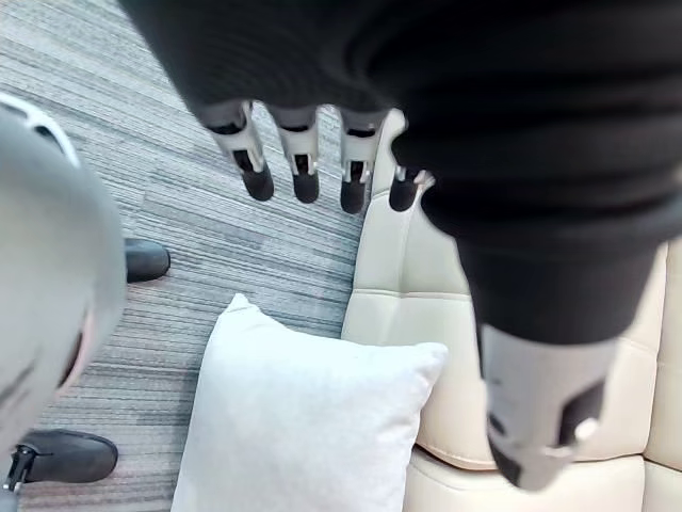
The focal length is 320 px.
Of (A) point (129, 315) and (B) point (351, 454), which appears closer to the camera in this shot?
(B) point (351, 454)

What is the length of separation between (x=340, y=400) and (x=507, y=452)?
0.997 feet

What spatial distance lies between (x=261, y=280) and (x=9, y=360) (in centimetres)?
49.8

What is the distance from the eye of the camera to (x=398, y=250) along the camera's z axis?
1.705 ft

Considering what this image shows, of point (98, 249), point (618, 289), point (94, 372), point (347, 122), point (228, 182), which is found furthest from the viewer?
point (228, 182)

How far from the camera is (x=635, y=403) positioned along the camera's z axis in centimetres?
61.2

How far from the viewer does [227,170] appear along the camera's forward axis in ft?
1.97

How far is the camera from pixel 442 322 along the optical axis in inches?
16.01

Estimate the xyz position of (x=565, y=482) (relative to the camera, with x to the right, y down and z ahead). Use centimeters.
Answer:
(31.3, 31.2, 46.5)

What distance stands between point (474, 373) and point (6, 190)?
0.41 m

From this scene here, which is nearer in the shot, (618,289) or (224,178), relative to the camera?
(618,289)

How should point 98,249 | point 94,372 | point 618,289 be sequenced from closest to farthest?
point 618,289 → point 98,249 → point 94,372

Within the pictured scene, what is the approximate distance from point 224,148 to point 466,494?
44.0cm

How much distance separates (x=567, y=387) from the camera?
0.224ft

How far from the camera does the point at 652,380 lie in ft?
2.16

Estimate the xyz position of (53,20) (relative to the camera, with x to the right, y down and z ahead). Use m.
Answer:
(-0.448, -0.374, 0.477)

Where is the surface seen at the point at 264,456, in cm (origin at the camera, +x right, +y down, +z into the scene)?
(-10.2, 22.9, 39.3)

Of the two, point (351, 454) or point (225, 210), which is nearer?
point (351, 454)

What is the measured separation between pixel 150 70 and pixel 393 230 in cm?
48.9

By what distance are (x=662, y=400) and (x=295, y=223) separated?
833mm

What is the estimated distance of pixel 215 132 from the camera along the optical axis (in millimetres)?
116

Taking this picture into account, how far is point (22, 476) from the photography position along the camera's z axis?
0.42 m

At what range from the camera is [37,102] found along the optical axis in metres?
0.47
